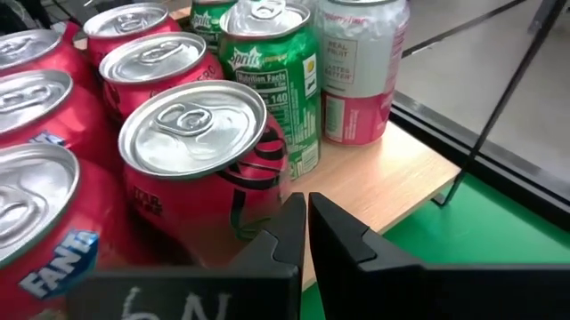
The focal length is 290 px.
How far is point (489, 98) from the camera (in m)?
1.69
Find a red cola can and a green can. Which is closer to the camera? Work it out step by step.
Red cola can: pixel (202, 148), depth ≈ 10.3 cm
Green can: pixel (207, 26), depth ≈ 20.2 cm
Depths: 10.3 < 20.2
Answer: red cola can
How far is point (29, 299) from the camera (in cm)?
8.1
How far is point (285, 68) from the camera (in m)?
0.16
